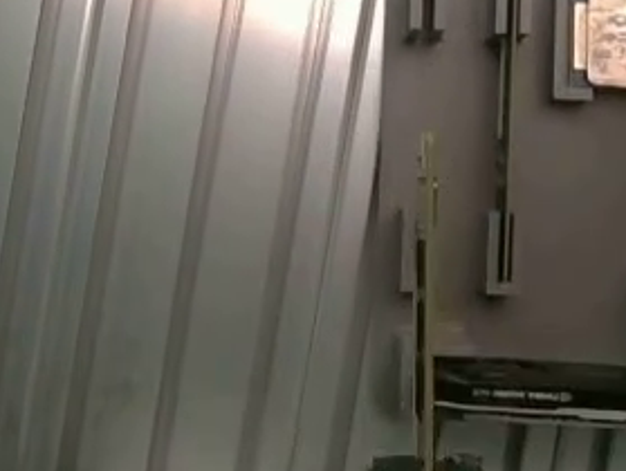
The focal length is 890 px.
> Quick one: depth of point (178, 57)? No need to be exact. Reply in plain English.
The camera is separated from point (178, 57) by 40 centimetres.
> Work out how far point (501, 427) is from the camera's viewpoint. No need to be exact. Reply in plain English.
Measured from the camera, point (501, 427) is 40 centimetres away.
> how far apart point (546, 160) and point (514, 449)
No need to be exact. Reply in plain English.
The Euclidean distance from point (546, 160) to point (514, 449) measures 13 centimetres.
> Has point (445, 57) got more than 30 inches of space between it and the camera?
no
